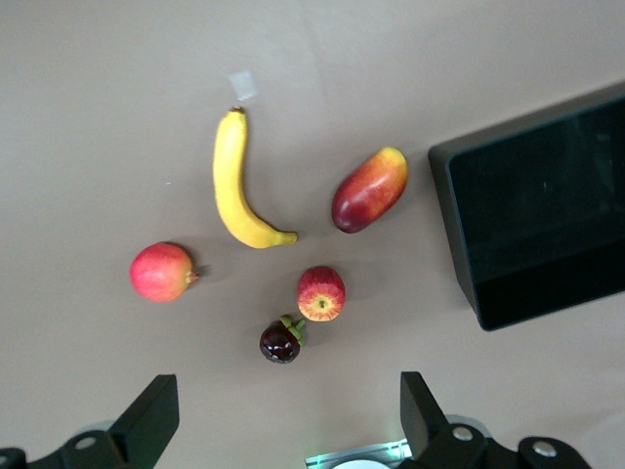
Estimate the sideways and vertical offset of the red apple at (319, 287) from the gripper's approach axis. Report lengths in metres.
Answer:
You'd move 0.015 m right and 0.032 m down.
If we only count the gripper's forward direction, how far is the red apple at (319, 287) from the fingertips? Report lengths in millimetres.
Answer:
Roughly 335 mm ahead of the tips.
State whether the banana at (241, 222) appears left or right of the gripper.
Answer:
Should be left.
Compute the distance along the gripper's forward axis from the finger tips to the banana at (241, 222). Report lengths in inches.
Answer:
It's 13.0 in.
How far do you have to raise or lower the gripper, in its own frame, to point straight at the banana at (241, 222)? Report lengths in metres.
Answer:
Move 0.055 m up.
